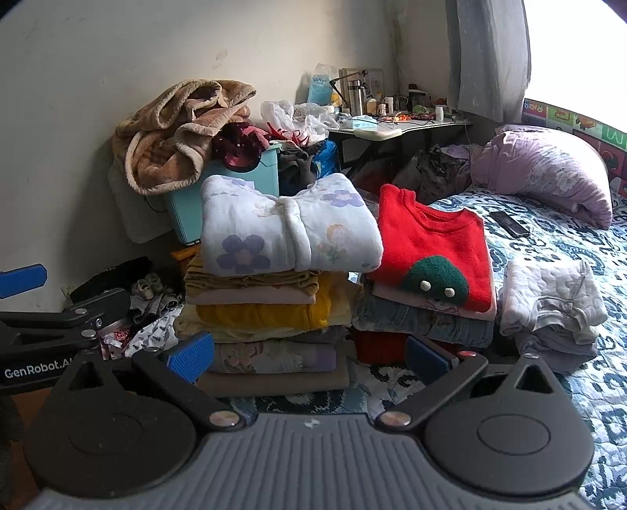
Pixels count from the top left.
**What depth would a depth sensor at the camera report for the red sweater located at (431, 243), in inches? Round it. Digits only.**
16

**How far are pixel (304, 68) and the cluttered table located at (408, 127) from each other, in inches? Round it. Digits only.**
29

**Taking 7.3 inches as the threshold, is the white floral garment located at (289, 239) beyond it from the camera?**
Yes.

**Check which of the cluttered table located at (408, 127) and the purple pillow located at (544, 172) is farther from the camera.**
cluttered table

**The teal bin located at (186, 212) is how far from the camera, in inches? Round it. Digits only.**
38

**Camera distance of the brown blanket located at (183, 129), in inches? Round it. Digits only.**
35

